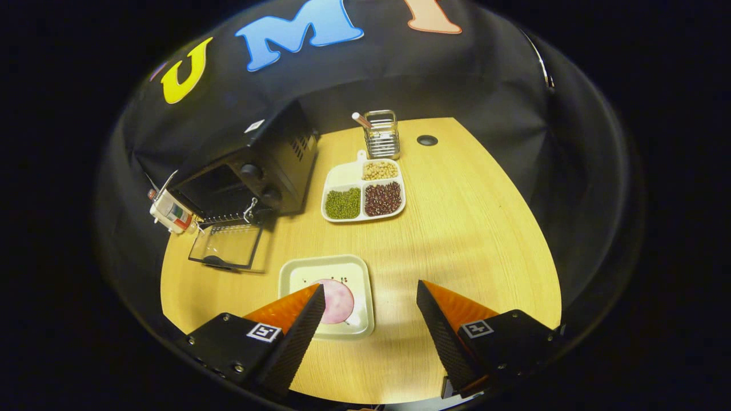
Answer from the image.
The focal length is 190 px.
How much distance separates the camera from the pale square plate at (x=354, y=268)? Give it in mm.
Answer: Maybe 269 millimetres.
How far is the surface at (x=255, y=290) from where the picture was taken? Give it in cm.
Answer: It's roughly 27.4 centimetres from the lens.
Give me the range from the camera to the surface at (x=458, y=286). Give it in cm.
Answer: 21.8 centimetres or so.
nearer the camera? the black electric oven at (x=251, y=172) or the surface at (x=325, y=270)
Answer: The black electric oven at (x=251, y=172) is nearer.
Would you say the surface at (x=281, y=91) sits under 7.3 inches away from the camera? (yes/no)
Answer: No.
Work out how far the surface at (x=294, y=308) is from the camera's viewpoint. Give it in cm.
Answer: Depth: 9.9 centimetres.
